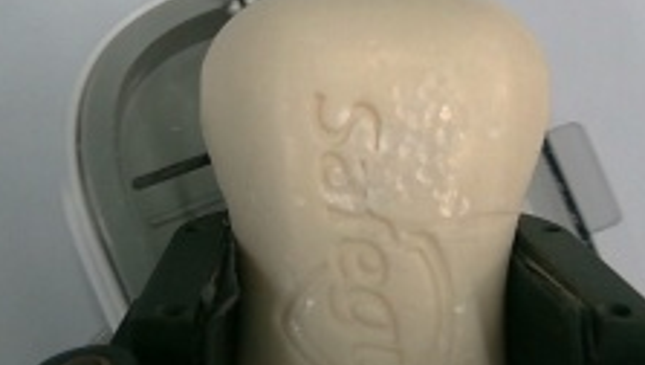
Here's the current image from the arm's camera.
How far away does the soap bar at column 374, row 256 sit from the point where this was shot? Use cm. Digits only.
7.8

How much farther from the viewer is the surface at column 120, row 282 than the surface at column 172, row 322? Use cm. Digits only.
2.5

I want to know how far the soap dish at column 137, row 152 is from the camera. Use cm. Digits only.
9.6

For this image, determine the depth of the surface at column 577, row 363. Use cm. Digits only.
7.1

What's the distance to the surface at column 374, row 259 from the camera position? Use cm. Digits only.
7.8

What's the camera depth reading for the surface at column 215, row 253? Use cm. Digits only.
8.5

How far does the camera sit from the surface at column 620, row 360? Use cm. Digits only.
6.9

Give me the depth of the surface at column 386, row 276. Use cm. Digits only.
7.8

